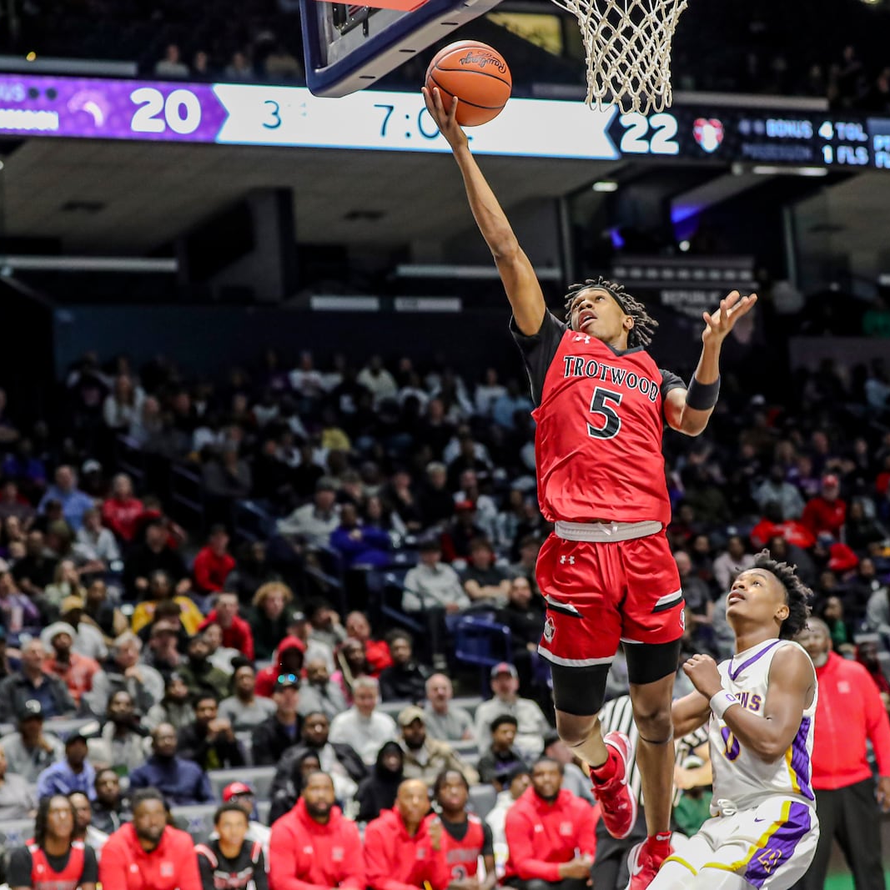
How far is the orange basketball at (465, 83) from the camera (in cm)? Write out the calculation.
Opposite edges: (445, 46), (499, 113)
Physical size: about 28.4 cm
Size in the image = sqrt((499 - 445)^2 + (113 - 46)^2) = 86 px
Focal length: about 1690 px
Distance = focal length * physical size / size in the image = 1690 * 28.4 / 86 = 558.1 cm
